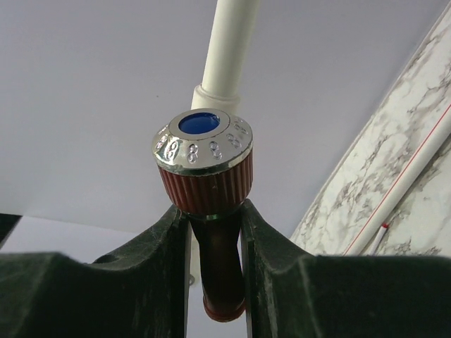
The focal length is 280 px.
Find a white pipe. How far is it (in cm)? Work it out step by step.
Position in the image: (234, 22)
Edge pixels: (208, 50), (244, 58)
Apparent size = √((244 − 208)² + (58 − 50)²) = 37 px
Actual size ≈ 2.3 cm
Distance = focal length × actual size ÷ apparent size = 280 × 2.3 ÷ 37 = 17.4 cm
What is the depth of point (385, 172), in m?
0.558
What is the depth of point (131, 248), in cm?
8.4
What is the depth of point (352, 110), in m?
0.640
